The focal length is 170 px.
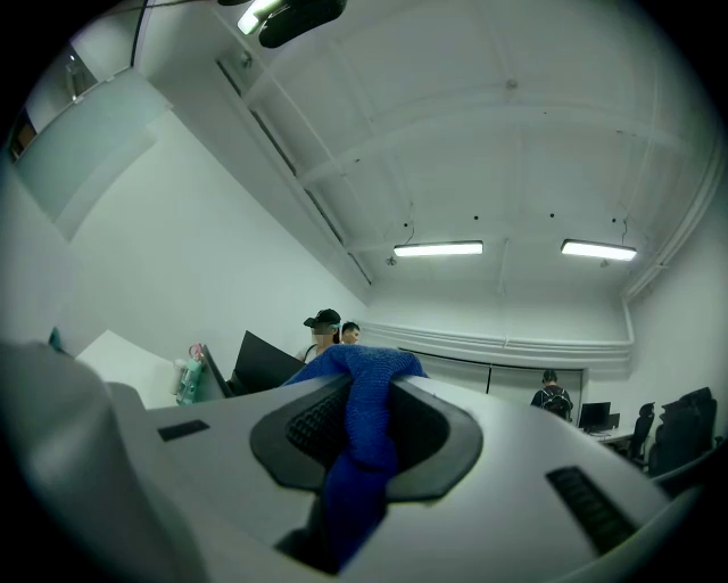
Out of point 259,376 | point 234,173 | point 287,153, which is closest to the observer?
point 259,376

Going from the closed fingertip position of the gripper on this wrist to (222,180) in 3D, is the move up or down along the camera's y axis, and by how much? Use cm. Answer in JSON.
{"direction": "up", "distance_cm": 124.5}

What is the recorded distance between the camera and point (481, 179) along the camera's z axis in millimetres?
1626

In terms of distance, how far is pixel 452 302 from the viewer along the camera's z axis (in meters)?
2.932

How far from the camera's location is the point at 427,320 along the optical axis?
3.010 m

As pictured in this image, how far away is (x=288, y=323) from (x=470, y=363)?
3.016 metres

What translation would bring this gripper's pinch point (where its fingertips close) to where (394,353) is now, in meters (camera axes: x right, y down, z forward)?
(0.024, -0.012, 0.001)

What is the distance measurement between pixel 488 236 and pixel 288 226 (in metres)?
2.763

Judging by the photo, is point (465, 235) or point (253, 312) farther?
point (465, 235)

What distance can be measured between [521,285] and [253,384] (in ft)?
11.992

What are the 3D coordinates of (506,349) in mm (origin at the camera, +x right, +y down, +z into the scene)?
(2102, 887, 2127)

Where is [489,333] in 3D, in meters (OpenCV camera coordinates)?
(1.933, 0.676, 2.373)

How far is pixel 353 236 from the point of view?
3284 mm

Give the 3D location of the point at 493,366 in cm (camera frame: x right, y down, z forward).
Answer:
(215.9, 130.7, 245.8)

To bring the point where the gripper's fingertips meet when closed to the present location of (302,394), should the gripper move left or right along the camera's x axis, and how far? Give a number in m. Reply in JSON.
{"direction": "left", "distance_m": 0.024}

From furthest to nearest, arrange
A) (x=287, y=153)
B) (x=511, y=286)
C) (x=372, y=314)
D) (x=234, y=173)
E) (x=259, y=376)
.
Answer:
(x=372, y=314) → (x=511, y=286) → (x=287, y=153) → (x=234, y=173) → (x=259, y=376)

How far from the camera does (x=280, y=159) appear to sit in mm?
1974

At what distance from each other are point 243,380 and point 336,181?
269.3 cm

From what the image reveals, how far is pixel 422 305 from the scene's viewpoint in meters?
3.189

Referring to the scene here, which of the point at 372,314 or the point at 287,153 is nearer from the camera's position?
the point at 287,153

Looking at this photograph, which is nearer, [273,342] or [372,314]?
[273,342]

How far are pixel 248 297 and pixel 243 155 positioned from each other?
1.835m

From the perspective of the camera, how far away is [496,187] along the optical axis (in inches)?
63.69

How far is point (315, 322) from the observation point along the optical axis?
1.144m

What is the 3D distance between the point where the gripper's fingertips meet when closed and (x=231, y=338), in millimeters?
2044

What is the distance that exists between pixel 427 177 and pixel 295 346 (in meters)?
2.815

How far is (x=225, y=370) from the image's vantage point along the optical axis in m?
1.392
